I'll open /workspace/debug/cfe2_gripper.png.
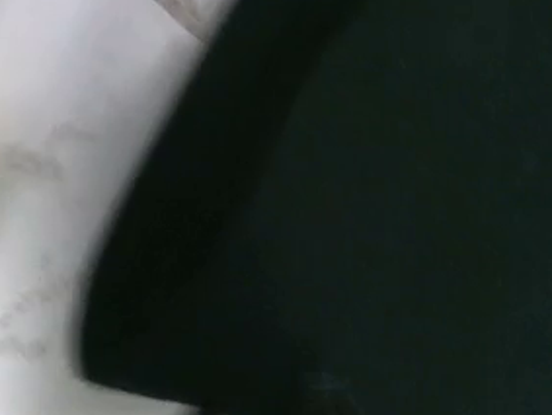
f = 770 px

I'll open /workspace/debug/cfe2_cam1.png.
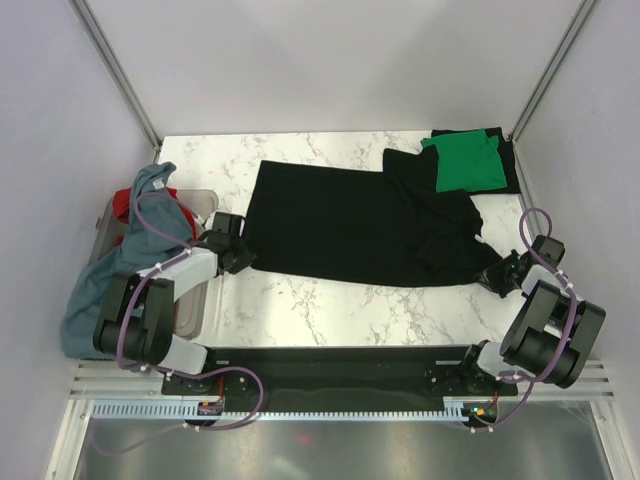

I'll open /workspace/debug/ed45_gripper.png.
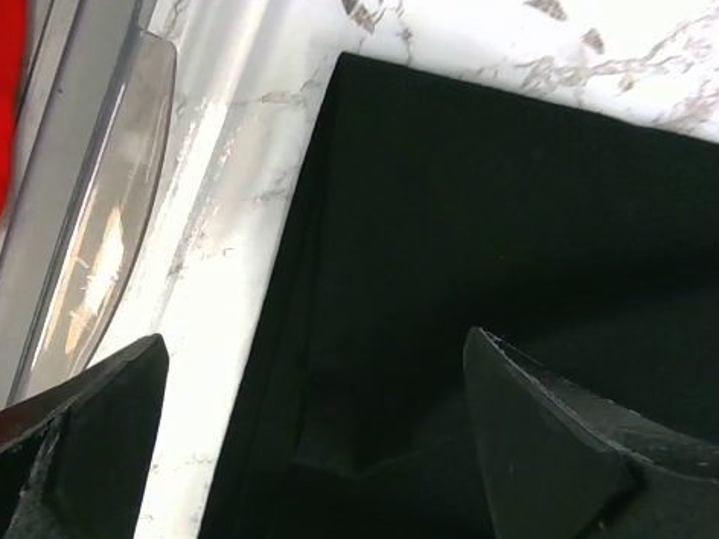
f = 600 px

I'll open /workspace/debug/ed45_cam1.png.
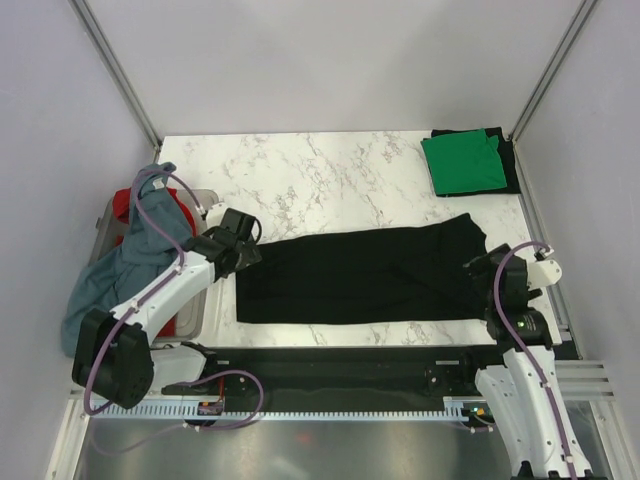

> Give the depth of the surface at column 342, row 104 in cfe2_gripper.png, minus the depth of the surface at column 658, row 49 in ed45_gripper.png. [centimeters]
-7.3 centimetres
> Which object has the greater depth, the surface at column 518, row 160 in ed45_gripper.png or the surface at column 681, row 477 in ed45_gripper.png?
the surface at column 518, row 160 in ed45_gripper.png
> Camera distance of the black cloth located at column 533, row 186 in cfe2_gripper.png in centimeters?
15.5 centimetres
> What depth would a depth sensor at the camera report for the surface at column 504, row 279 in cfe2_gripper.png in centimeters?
15.7 centimetres
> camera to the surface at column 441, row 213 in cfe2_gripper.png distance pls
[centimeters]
15.0 centimetres
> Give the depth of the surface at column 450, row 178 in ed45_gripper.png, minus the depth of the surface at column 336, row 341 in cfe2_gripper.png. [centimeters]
6.7 centimetres
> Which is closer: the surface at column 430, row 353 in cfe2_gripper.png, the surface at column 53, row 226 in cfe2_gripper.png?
the surface at column 53, row 226 in cfe2_gripper.png
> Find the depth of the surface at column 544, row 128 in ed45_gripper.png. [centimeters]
21.5 centimetres
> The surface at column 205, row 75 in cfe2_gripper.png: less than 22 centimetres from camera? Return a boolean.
true
